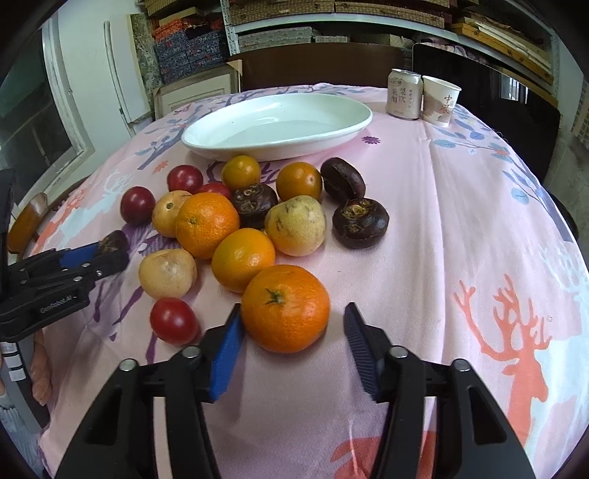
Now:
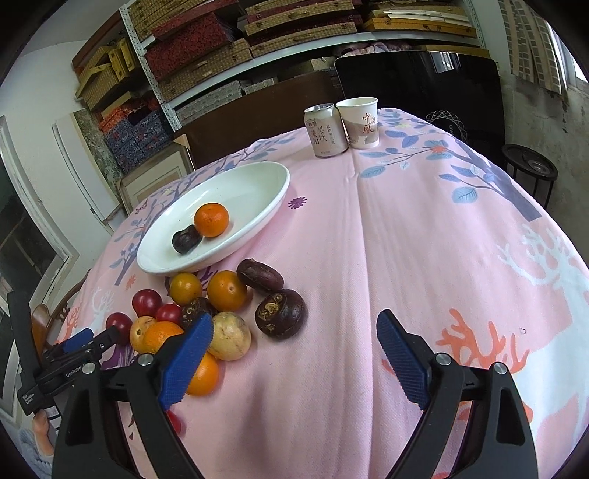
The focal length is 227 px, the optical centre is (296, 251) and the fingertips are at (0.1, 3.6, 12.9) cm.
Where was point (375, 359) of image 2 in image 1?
[448, 292]
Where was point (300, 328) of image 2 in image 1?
[377, 243]
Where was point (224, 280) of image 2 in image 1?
[302, 170]
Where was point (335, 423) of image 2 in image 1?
[410, 348]
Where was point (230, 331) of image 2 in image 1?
[316, 214]
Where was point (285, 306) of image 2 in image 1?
[371, 213]
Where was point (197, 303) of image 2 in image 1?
[259, 187]
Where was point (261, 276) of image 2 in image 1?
[351, 177]
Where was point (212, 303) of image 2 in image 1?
[279, 192]
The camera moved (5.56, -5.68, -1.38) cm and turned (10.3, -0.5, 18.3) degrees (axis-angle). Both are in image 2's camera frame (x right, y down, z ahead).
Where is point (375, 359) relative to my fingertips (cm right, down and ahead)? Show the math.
Match in image 1: (448, 292)
Lens distortion: too large to triangulate
Depth ≈ 13.1 cm
Right of the camera ≈ 5.2 cm
Down from the camera ≈ 7.1 cm
From the fingertips = (right, down, depth) - fingertips = (5.2, 7.1, 13.1) - (0.1, 3.6, 12.9) = (5.1, 3.5, 0.2) cm
Is that point where the fingertips would close? no
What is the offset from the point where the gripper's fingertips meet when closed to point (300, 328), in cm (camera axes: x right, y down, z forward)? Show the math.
Match in image 1: (377, 243)
Lens distortion: small
Without the rotation = (377, 243) rotated by (-10.3, 0.5, -18.3) degrees = (379, 258)
Disparity in x = 379 - 300 = 79 px
Pixels from centre = 379 - 296 = 83 px
Depth = (focal length * move right - pixels from centre * move ahead) / disparity = (227 * 5.56 - 83 * (-1.38)) / 79 = (1262.12 - (-114.54)) / 79 = 1376.66 / 79 = 17.4 cm
Right of the camera ≈ 0.3 cm
Down from the camera ≈ 6.2 cm
From the fingertips = (right, down, depth) - fingertips = (0.3, 6.2, 17.4) - (0.1, 3.6, 12.9) = (0.2, 2.6, 4.5) cm
Is that point where the fingertips would close? no
